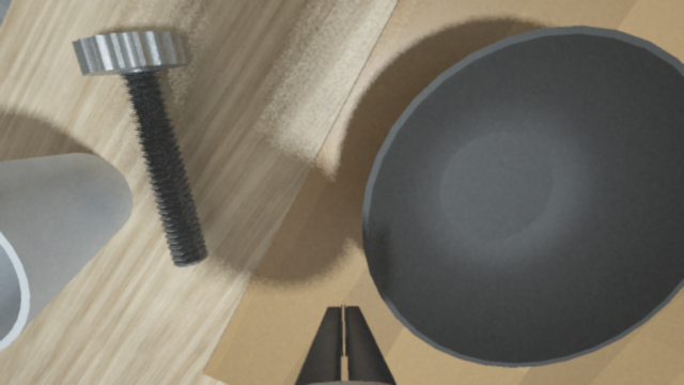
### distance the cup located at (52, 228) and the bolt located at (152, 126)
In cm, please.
6.1 centimetres.

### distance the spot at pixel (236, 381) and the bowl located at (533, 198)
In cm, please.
23.8 centimetres.

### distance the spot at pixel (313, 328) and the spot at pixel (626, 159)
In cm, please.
21.2 centimetres.

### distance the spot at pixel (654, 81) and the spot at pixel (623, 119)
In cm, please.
2.7 centimetres.

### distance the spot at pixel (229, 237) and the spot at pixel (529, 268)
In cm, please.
18.8 centimetres.

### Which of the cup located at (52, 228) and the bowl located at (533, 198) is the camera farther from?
The bowl.

